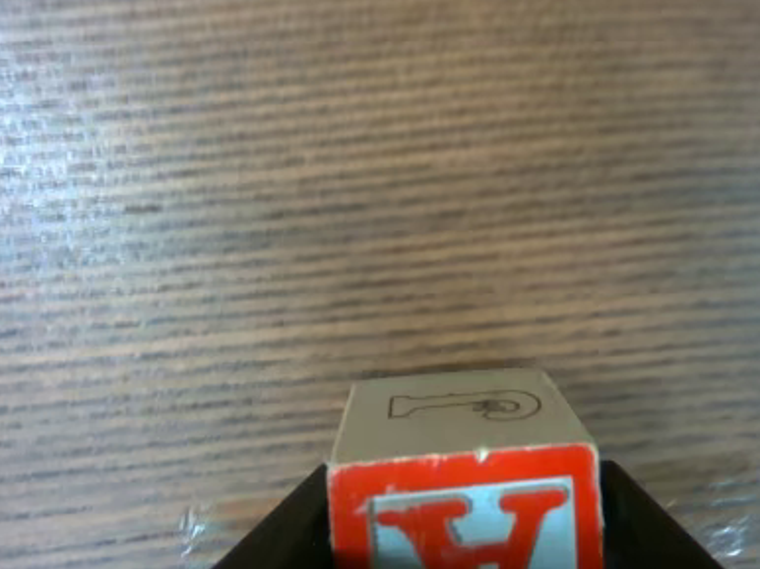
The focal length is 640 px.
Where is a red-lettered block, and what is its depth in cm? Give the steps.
Position in the image: (465, 457)
Edges: (329, 502), (597, 494)
Span in the image = √((597 - 329)² + (502 - 494)²) = 268 px
Real span ≈ 2.9 cm
Depth = focal length × real span / span in the image = 640 × 2.9 / 268 = 6.9 cm
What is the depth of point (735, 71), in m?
0.097
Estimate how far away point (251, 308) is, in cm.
9.5
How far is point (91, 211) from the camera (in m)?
0.091
